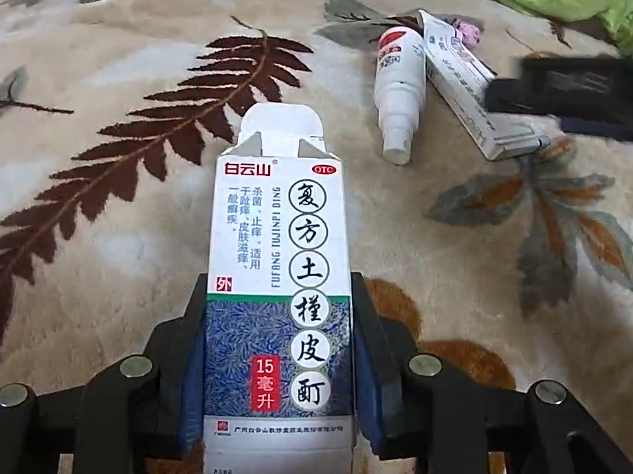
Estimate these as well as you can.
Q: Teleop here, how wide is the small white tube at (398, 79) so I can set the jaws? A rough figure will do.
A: Approx. 3 centimetres.
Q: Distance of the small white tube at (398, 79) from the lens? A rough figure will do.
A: Approx. 22 centimetres.
